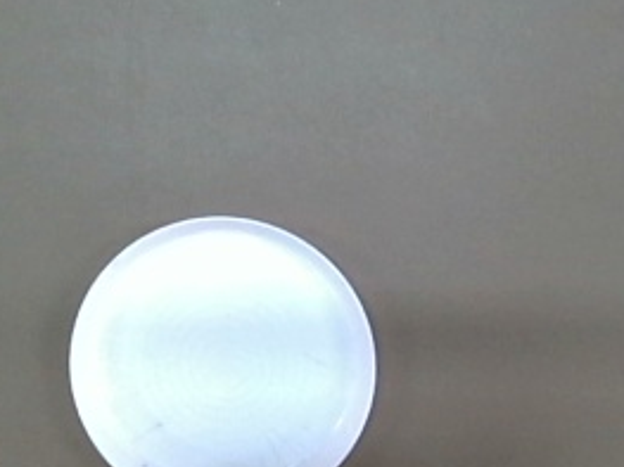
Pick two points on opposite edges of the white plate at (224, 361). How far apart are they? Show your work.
Real span ≈ 18.6 cm
Edges: (69, 366), (376, 366)
Apparent span = 376 − 69 = 307 px
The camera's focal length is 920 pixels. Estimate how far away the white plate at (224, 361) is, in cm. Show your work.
Distance from the camera = focal length × real span ÷ apparent span = 920 × 18.6 ÷ 307 = 55.7 cm
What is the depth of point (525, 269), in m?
0.565
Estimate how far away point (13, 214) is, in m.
0.554
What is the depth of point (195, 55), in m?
0.536
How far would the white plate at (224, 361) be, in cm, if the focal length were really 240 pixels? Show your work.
Distance from the camera = focal length × real span ÷ apparent span = 240 × 18.6 ÷ 307 = 14.5 cm
